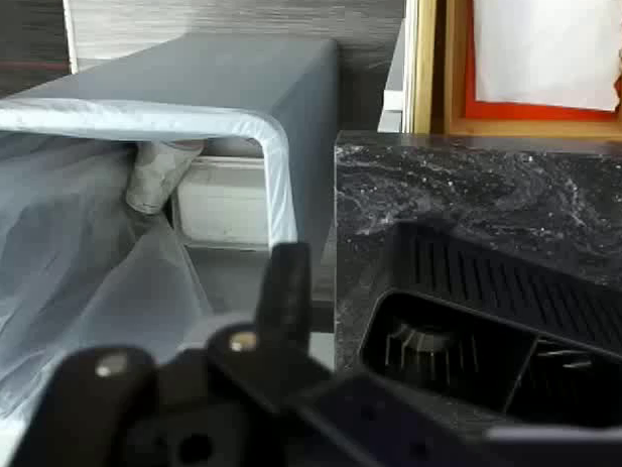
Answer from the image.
Between pixel column 245, row 174 and pixel column 621, row 333, the nearer to the camera turns out to be pixel column 621, row 333.
Between pixel column 401, row 443 and pixel column 562, row 15, the nearer to the camera turns out to be pixel column 401, row 443.
Between pixel column 460, row 278 and pixel column 387, row 4, the nearer to the camera turns out to be pixel column 460, row 278.
Measured from the camera, pixel column 382, row 12 is 132.8 centimeters away.
Pixel column 621, row 333 and pixel column 460, row 278 are 10.1 centimeters apart.
The distance of pixel column 387, row 4 from pixel column 401, row 443 is about 131.6 centimeters.
